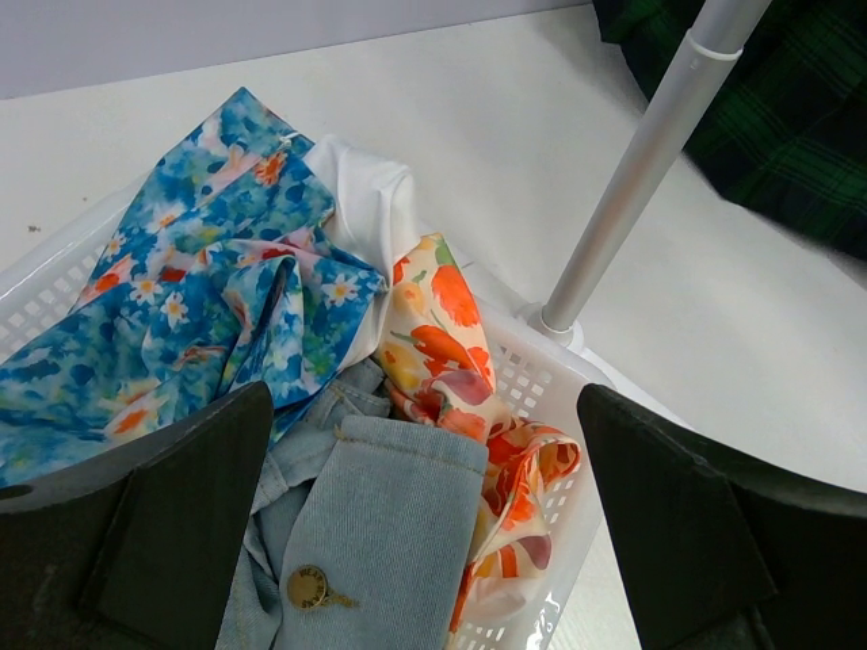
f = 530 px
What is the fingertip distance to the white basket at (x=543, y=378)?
Distance from the fingertips to the white basket: 17.5 cm.
